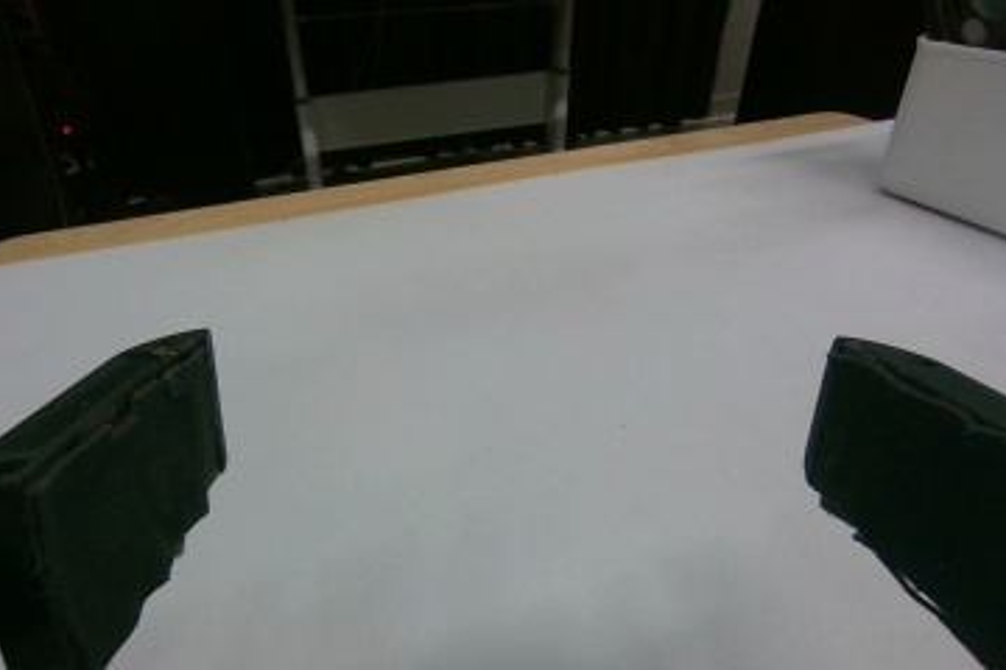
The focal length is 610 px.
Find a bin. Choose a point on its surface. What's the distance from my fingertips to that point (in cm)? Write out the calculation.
Where the fingertips would meet: pixel (510, 376), depth ≈ 11.4 cm
Bin: pixel (979, 138), depth ≈ 34.7 cm
Ahead = object depth − fingertip depth = 34.7 − 11.4 = 23.3 cm
Right of the fingertips ≈ 29.1 cm
Down from the fingertips ≈ -12.2 cm
Total distance = √(ahead² + right² + down²) = √(23.3² + 29.1² + (-12.2)²) = 39.2 cm
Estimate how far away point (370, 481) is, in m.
0.212
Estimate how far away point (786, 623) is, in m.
0.166
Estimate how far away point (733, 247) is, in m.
0.353
